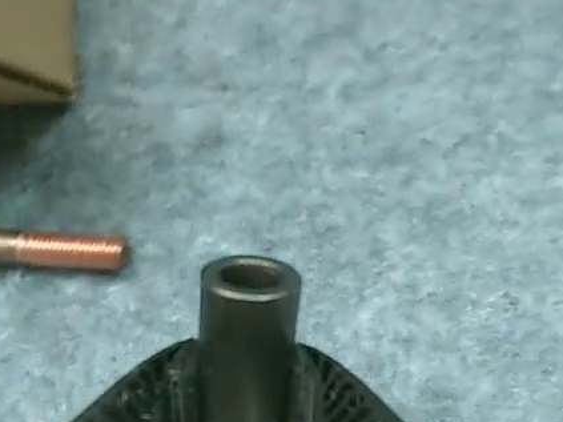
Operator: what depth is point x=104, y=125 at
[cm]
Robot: 17.3 cm.
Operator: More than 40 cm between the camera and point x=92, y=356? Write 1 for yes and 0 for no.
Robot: 0
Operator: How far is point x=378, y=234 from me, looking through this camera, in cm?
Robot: 16.4 cm.
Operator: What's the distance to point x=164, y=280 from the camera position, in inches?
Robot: 6.8 in.
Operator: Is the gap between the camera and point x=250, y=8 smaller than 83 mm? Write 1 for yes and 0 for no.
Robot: 0
